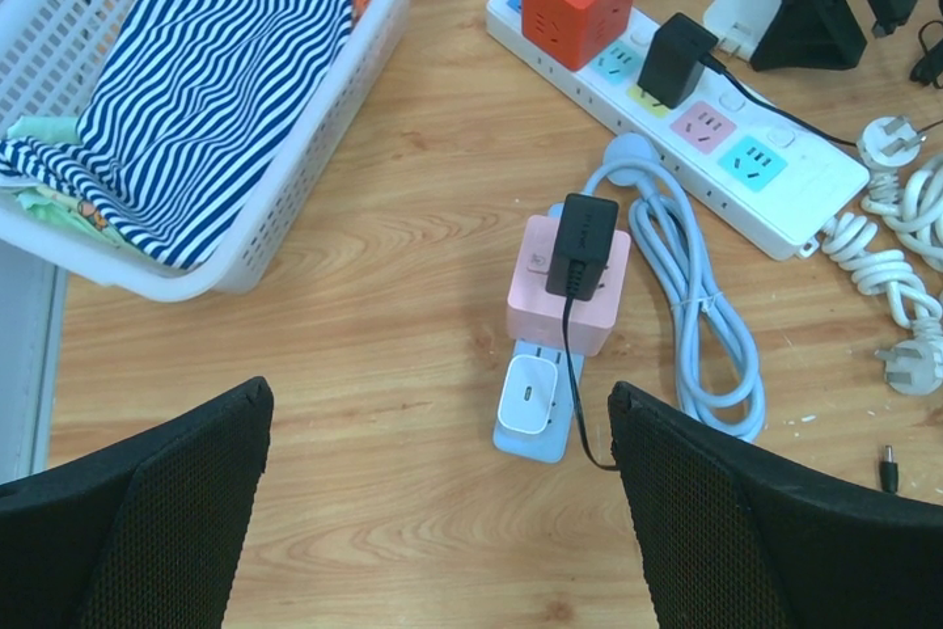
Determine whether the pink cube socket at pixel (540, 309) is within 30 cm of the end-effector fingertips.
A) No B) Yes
B
